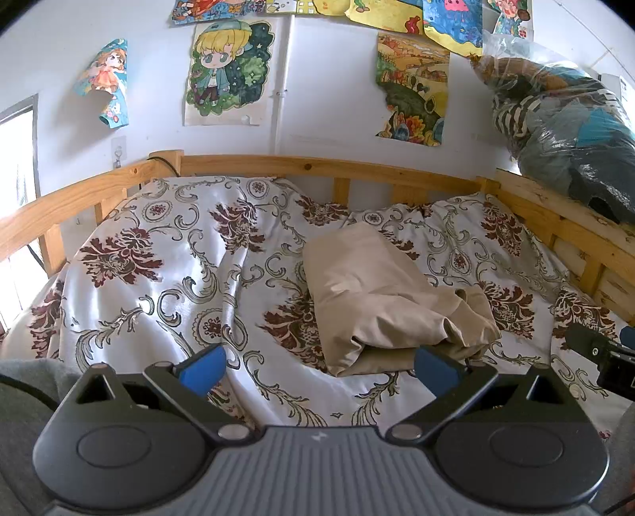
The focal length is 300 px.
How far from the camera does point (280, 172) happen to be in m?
0.816

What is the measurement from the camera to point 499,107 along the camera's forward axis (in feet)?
2.243

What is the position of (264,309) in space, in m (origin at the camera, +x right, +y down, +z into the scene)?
(-0.093, 0.058, 0.478)

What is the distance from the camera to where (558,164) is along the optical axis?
519 millimetres

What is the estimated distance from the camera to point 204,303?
43.7 cm

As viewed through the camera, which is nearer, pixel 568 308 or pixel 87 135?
pixel 568 308

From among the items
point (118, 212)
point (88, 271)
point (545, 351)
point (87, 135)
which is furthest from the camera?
point (87, 135)

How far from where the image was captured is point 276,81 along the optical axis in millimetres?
742

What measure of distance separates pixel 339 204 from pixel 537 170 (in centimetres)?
60.6

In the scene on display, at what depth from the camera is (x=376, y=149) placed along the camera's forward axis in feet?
2.845

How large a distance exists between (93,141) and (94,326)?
87.4 centimetres

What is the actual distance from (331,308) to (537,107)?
0.767m

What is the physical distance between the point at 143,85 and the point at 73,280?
764mm

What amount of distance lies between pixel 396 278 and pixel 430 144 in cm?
64.8

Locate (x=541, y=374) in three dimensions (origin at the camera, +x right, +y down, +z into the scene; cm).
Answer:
(7.3, 3.3, 7.2)

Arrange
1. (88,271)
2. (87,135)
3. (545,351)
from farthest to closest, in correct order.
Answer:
(87,135) → (545,351) → (88,271)

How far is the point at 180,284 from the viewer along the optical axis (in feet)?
1.405

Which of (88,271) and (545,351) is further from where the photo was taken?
(545,351)

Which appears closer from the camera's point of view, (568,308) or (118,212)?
(568,308)

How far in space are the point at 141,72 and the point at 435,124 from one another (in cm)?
100.4

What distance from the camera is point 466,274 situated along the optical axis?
62.9 centimetres

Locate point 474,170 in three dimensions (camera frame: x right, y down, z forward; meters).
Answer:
(0.558, -0.377, 0.916)

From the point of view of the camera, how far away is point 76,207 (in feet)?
1.264
